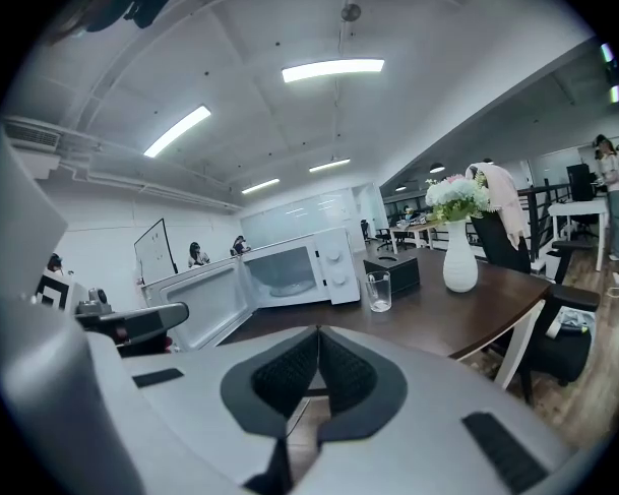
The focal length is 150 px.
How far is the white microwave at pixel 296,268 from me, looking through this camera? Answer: 0.65 meters
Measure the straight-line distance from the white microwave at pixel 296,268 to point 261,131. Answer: 4.08 meters
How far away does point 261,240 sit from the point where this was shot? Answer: 5.62 meters
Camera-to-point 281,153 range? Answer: 4.47 meters
